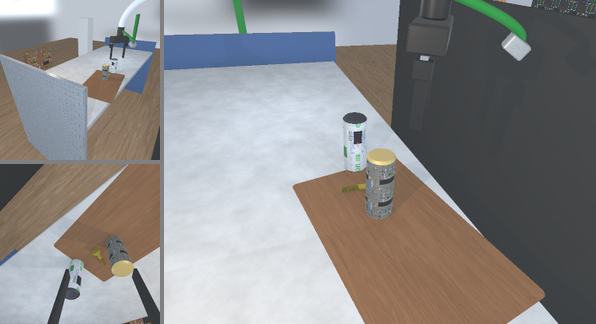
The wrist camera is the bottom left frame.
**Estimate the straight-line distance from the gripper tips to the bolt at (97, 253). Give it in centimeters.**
Approximately 18.2 centimeters.

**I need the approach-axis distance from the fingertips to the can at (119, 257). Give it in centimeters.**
Approximately 7.5 centimeters.

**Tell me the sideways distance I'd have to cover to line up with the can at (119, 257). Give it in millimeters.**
Right 47 millimeters.

